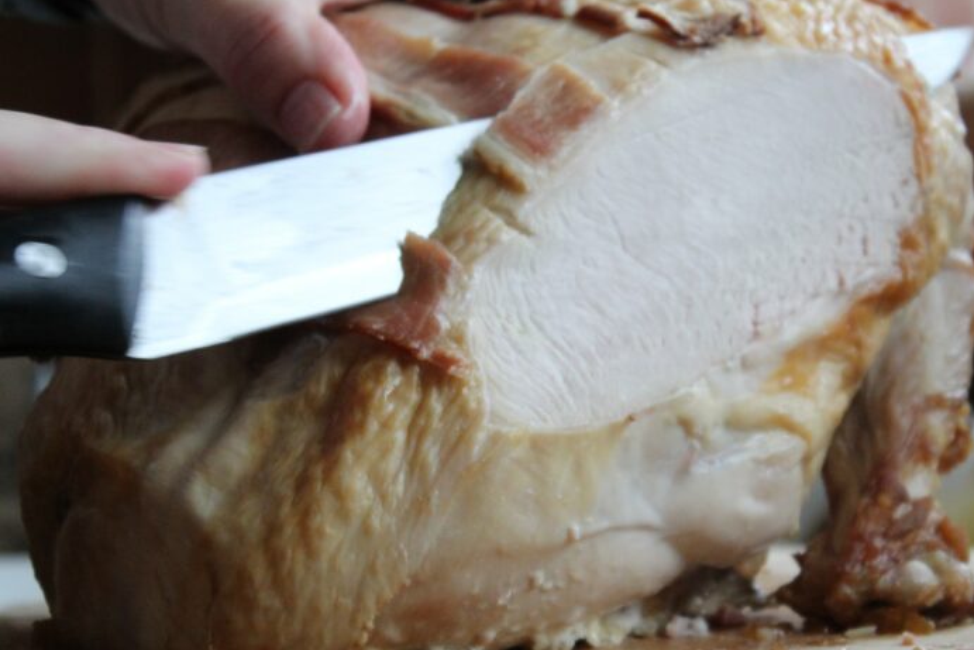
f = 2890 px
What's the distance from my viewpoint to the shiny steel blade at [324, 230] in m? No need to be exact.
0.67 m
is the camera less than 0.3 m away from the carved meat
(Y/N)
N
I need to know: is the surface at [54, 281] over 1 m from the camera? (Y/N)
N
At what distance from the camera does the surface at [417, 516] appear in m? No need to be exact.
0.66 m
